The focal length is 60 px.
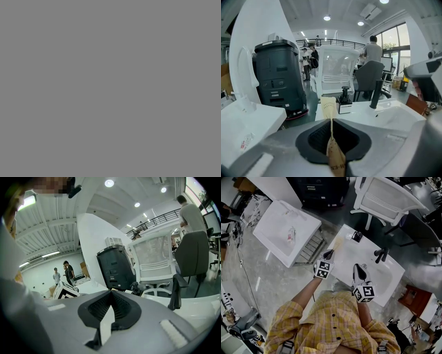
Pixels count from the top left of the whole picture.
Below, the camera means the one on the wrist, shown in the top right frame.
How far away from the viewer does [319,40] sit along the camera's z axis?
4.721 metres

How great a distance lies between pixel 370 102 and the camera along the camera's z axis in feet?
1.254

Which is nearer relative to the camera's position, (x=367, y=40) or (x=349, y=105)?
(x=349, y=105)

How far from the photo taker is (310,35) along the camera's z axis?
177.81 inches

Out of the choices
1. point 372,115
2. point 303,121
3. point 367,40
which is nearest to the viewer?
point 372,115

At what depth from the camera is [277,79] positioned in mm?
538

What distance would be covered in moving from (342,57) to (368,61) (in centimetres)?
31.4

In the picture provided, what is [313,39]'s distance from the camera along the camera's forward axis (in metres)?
4.815

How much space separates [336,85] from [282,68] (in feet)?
2.092

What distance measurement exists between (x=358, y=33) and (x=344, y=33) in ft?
4.828

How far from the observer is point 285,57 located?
1.718ft

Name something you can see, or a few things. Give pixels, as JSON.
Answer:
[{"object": "sachet", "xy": [328, 108]}]

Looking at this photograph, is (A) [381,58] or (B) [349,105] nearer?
(B) [349,105]

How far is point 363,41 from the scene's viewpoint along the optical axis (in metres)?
4.842

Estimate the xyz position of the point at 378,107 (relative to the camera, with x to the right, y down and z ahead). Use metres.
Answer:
(0.310, 0.124, 0.336)

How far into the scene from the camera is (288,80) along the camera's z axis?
606 mm

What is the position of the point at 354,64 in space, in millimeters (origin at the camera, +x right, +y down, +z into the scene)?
(281, -286, 675)

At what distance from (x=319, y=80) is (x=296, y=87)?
0.334m
